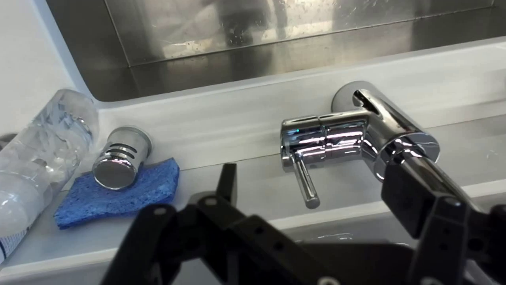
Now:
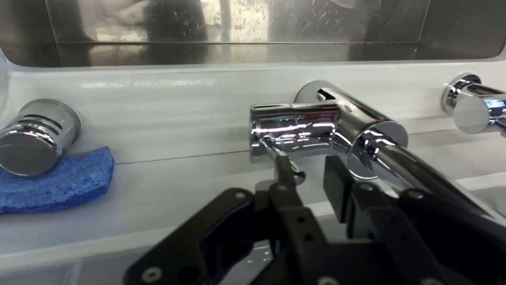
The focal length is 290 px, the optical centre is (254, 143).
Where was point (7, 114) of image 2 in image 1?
[100, 140]
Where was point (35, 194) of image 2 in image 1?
[124, 203]
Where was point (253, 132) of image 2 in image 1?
[283, 146]
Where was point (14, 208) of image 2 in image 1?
[112, 214]
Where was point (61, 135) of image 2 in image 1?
[136, 157]
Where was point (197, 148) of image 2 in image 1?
[245, 153]
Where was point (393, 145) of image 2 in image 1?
[419, 157]
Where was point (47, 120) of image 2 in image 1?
[125, 146]
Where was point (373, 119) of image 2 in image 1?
[403, 130]
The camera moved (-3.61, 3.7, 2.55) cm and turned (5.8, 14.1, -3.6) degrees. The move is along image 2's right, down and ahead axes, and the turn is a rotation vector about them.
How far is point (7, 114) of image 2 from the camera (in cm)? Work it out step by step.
Same point in image 1: (100, 140)
Lens distortion: small
With the camera's turn undone = (100, 140) rotated by (-5.8, -14.1, 3.6) degrees = (-9, 158)
Parallax in y = 158 - 114 = 44 px
Pixels from centre = 158 - 143 = 15 px
Depth = (focal length · move down - pixels from centre · move ahead) / parallax = (290 · 3.7 - 15 · 2.55) / 44 = (1073 - 38.25) / 44 = 1034.75 / 44 = 23.5 cm
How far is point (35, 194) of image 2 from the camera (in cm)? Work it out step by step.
Same point in image 1: (124, 203)
Lens distortion: small
With the camera's turn undone = (124, 203) rotated by (-5.8, -14.1, 3.6) degrees = (14, 235)
Parallax in y = 235 - 194 = 41 px
Pixels from centre = 235 - 143 = 92 px
Depth = (focal length · move down - pixels from centre · move ahead) / parallax = (290 · 3.7 - 92 · 2.55) / 41 = (1073 - 234.6) / 41 = 838.4 / 41 = 20.4 cm
